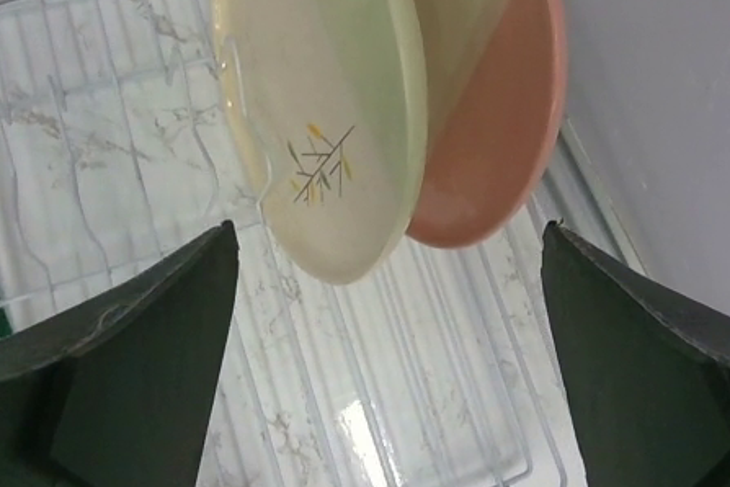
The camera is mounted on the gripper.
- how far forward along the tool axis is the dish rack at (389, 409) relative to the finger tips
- 2.1 inches.
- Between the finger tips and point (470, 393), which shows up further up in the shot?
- The finger tips.
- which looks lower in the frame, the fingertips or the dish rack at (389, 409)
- The dish rack at (389, 409).
